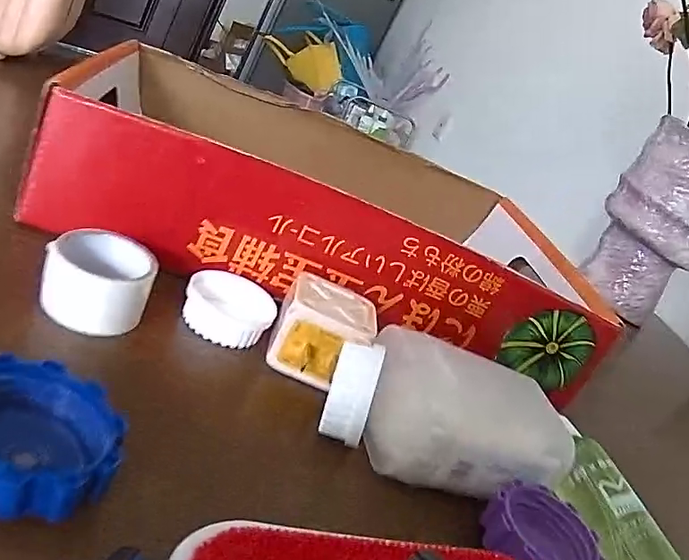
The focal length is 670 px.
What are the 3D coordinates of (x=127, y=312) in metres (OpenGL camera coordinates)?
(-0.084, -0.011, -0.250)

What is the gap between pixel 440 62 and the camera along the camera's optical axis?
2280mm

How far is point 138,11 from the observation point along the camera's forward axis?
4.394m

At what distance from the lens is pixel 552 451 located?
25.5 centimetres

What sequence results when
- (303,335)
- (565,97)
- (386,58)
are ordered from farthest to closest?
1. (386,58)
2. (565,97)
3. (303,335)

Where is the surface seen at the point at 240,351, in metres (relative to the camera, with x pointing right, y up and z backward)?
(-0.045, -0.030, -0.285)

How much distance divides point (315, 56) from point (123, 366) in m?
2.657

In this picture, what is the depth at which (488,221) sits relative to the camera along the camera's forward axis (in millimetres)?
551

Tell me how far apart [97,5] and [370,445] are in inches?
192.72

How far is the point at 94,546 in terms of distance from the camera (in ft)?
0.525

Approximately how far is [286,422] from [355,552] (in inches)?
4.13

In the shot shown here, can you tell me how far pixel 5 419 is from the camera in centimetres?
17.0

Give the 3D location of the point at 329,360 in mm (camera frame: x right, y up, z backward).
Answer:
(-6, -34, -277)

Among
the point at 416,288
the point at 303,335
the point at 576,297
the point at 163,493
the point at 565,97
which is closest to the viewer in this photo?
the point at 163,493

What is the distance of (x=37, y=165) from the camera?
0.278m

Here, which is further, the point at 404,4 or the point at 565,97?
the point at 404,4

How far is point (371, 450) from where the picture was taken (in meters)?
0.246

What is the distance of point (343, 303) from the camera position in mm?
292

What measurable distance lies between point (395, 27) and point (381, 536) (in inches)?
119.25

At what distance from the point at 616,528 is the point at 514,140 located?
146.3 centimetres

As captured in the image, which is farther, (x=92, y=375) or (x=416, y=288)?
(x=416, y=288)

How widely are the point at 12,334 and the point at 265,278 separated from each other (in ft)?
0.419
